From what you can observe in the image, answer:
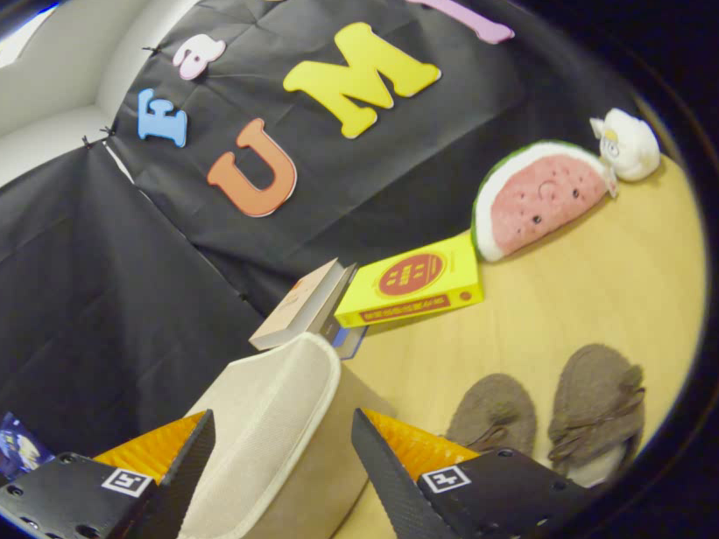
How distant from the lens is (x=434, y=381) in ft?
1.039

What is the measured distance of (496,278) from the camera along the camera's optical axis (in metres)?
0.424

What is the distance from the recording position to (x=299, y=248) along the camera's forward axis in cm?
94.0

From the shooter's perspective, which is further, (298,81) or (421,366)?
(298,81)

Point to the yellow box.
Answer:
(412, 284)

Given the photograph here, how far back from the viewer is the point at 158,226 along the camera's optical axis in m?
0.949

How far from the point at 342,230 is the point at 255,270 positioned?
16.58 inches

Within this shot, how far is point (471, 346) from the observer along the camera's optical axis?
333 millimetres

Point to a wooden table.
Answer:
(598, 299)

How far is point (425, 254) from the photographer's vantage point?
0.542 m

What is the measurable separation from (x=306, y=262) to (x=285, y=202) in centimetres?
24.3

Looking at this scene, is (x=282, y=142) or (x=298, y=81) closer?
(x=298, y=81)

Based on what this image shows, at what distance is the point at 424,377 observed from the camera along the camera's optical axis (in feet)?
1.096

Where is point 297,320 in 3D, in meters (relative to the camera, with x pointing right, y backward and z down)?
(-0.114, -0.511, 0.110)

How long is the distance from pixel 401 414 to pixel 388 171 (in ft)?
2.195

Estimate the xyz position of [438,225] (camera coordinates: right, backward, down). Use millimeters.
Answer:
(229, -775, -143)

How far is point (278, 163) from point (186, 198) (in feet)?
1.484

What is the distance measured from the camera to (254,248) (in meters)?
0.977
